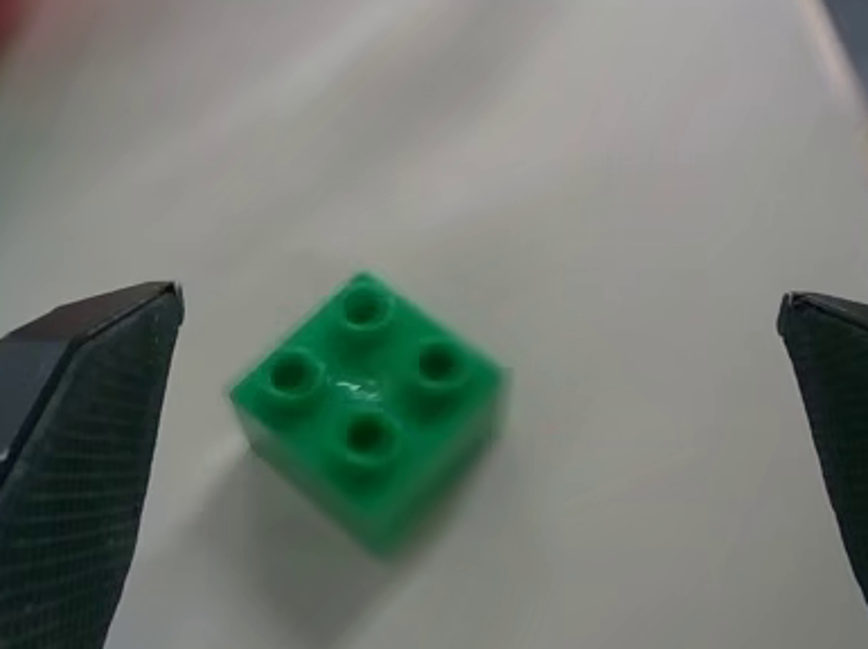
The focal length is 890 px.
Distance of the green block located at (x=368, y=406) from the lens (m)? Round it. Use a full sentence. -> The distance from the camera to the green block located at (x=368, y=406) is 0.14 metres.
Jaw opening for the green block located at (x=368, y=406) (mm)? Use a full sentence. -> The estimated width of the green block located at (x=368, y=406) is 36 millimetres.
